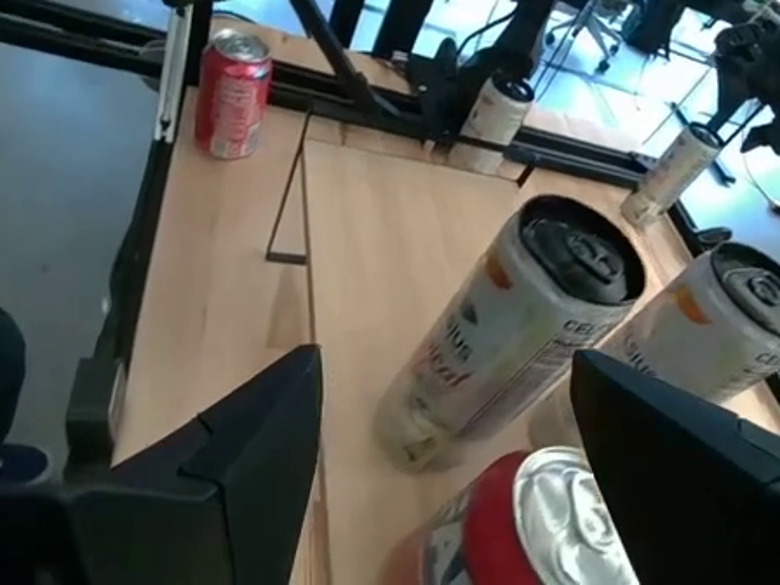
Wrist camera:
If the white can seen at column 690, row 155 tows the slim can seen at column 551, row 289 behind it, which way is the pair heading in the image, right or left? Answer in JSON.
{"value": "right"}
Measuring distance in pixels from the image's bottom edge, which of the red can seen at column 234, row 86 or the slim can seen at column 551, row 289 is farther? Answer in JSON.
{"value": "the red can"}
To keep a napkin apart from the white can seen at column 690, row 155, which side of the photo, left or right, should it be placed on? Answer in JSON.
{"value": "left"}
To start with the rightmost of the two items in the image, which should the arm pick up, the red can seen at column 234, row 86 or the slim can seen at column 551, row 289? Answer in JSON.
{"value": "the slim can"}
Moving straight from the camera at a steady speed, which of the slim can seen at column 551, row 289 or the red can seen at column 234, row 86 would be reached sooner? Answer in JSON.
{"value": "the slim can"}
